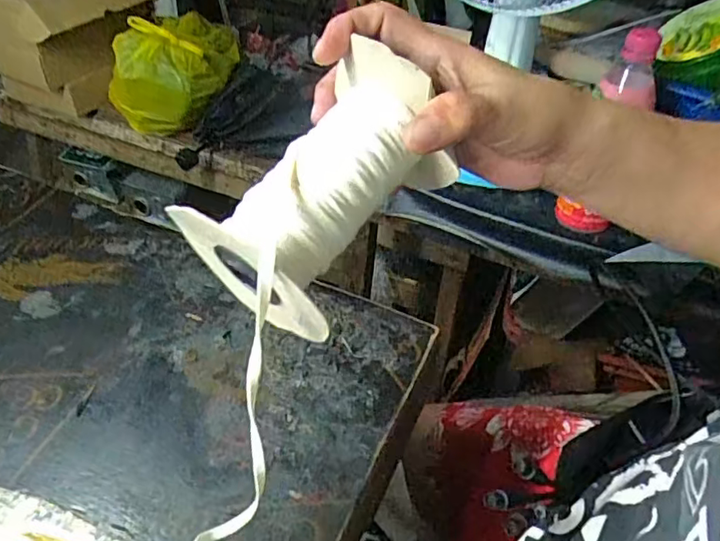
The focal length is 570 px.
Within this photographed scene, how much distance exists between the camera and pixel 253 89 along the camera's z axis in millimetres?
1083

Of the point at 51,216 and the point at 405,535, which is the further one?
the point at 405,535

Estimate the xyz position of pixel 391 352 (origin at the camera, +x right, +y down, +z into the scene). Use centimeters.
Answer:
(2.2, 5.9, 40.7)

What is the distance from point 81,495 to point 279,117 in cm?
86.4

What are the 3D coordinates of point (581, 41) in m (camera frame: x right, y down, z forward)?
(0.318, -0.329, 0.824)

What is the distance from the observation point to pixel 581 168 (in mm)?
298

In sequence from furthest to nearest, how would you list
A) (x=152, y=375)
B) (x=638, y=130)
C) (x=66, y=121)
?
(x=66, y=121), (x=152, y=375), (x=638, y=130)

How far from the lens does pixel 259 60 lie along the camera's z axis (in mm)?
1964

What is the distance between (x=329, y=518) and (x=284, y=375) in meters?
0.103

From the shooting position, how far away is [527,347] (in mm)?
1029

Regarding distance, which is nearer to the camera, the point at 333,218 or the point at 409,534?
the point at 333,218

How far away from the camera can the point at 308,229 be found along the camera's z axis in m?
0.239

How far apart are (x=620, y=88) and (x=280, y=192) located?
446 millimetres

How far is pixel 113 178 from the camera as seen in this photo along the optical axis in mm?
1347

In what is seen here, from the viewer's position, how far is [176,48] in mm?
1058

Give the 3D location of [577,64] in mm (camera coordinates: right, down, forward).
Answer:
(312, -297, 828)

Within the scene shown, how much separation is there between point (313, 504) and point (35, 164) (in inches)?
59.25

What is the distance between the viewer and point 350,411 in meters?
0.372

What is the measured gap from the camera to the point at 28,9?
1.014 meters

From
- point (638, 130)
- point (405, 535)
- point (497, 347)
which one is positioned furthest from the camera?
point (497, 347)

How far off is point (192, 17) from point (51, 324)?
102.7 centimetres

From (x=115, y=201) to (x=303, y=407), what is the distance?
121.7 centimetres

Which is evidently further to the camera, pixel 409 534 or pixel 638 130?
pixel 409 534
